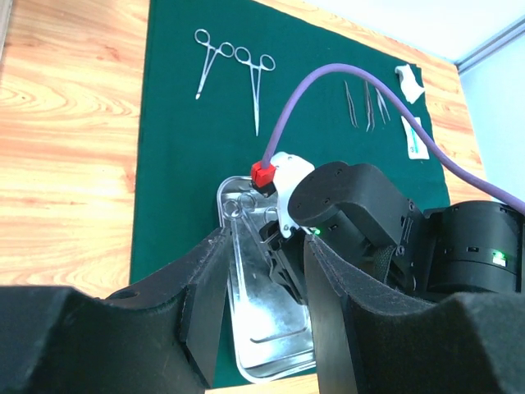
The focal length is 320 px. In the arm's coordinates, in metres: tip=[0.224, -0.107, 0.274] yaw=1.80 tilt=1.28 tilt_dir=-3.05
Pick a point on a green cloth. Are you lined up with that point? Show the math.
Green cloth: at (195, 143)
Going straight down, the gripper lands at: (167, 288)
Error right in the image ~ 0.010 m
Error up in the image ~ 0.194 m
Image right, in the arm's axes = (cos(yaw), sin(yaw)) = (cos(1.80), sin(1.80)) = (-0.227, 0.974)
Image up, in the arm's axes = (-sin(yaw), cos(yaw)) = (-0.974, -0.227)
Move = error right * image right + error up * image up = 0.010 * (-0.227, 0.974) + 0.194 * (-0.974, -0.227) = (-0.191, -0.034) m
New position = tip + move = (0.224, -0.107) + (-0.191, -0.034) = (0.033, -0.141) m
Distance to move = sqrt((-0.191)**2 + (-0.034)**2) = 0.194 m
Lined up (within 0.02 m)? 0.194 >= 0.02, so no
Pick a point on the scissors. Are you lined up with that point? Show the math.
Scissors: at (225, 49)
Going straight down, the gripper lands at: (167, 288)
Error right in the image ~ 0.036 m
Error up in the image ~ 0.371 m
Image right, in the arm's axes = (cos(yaw), sin(yaw)) = (cos(1.80), sin(1.80)) = (-0.227, 0.974)
Image up, in the arm's axes = (-sin(yaw), cos(yaw)) = (-0.974, -0.227)
Move = error right * image right + error up * image up = 0.036 * (-0.227, 0.974) + 0.371 * (-0.974, -0.227) = (-0.370, -0.049) m
New position = tip + move = (0.224, -0.107) + (-0.370, -0.049) = (-0.146, -0.156) m
Distance to move = sqrt((-0.370)**2 + (-0.049)**2) = 0.373 m
Lined up (within 0.02 m)? 0.373 >= 0.02, so no
